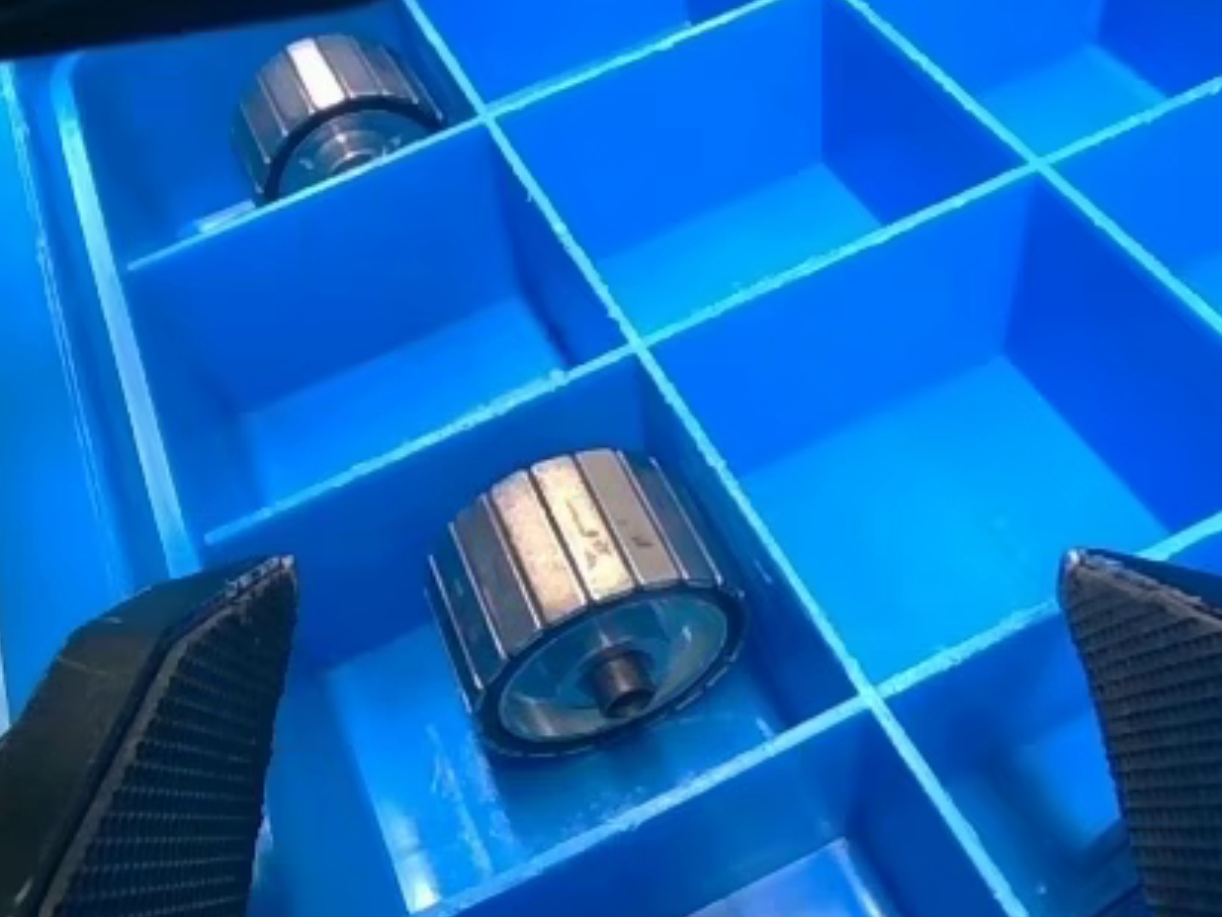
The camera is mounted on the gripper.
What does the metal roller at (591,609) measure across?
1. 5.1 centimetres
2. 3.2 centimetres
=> 2. 3.2 centimetres
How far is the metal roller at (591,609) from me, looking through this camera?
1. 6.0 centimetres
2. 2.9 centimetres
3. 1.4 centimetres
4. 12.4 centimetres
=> 4. 12.4 centimetres
